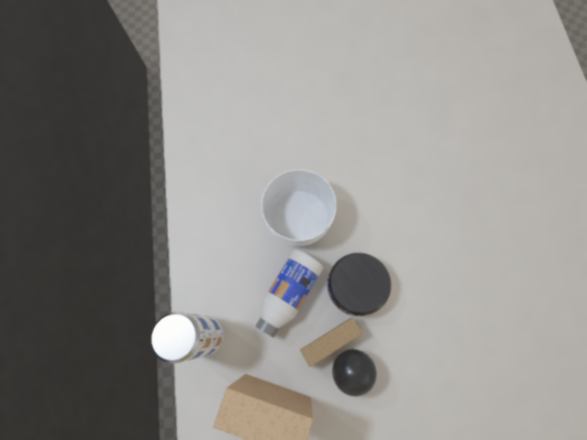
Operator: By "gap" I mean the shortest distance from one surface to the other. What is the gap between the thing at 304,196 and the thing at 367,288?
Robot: 1.5 in.
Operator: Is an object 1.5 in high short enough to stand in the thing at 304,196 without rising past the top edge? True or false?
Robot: True.
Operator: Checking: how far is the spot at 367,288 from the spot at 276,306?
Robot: 4.9 in.
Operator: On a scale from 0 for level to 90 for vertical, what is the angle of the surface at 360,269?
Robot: 0°.
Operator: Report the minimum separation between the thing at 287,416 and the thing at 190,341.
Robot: 2.0 in.
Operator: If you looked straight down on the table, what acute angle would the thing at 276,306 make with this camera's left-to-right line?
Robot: 59°.
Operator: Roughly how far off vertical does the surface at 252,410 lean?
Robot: 90°.
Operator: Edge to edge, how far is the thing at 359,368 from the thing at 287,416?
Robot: 1.4 in.
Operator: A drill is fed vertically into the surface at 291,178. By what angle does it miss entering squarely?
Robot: 86°.
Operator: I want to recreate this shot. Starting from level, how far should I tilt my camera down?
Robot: 74°.
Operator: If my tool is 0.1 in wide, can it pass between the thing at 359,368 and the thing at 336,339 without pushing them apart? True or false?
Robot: True.
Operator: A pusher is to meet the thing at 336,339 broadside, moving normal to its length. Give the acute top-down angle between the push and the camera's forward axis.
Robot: 31°.
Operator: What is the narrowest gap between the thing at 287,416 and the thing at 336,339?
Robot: 1.4 in.
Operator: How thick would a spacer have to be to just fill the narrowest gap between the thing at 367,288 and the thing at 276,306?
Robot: 0.4 in.
